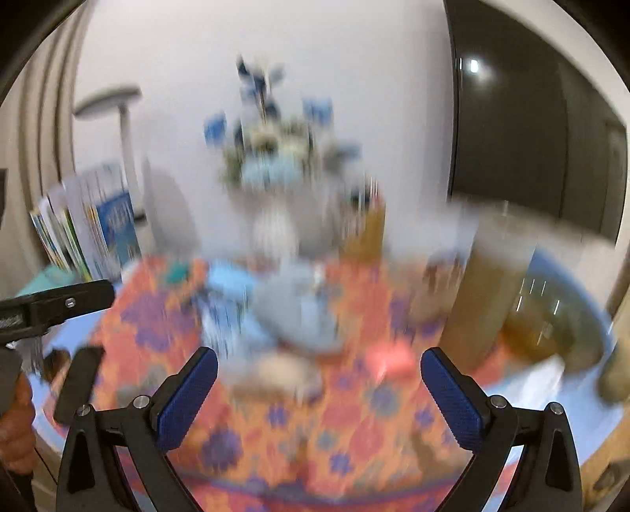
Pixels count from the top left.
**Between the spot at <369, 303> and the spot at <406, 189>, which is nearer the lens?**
The spot at <369, 303>

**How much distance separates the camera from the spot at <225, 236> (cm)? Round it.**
54 centimetres

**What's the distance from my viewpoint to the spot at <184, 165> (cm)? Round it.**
45 centimetres

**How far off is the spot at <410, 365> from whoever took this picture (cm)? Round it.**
28 centimetres

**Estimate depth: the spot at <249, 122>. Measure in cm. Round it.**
41 centimetres

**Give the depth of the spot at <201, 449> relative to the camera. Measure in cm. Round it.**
18 centimetres

